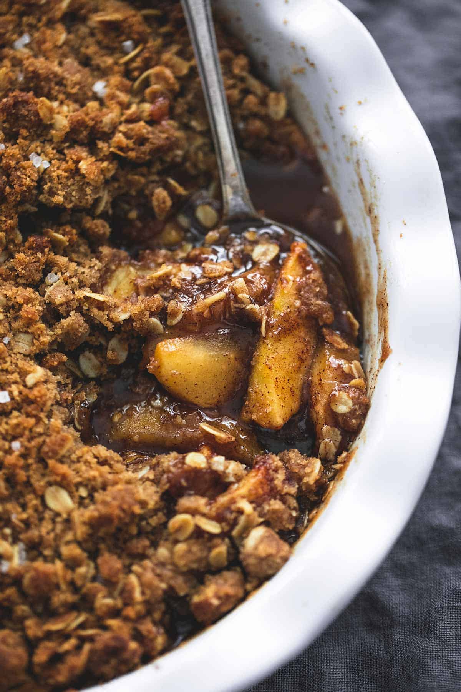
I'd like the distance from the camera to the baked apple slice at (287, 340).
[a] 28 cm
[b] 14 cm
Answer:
a
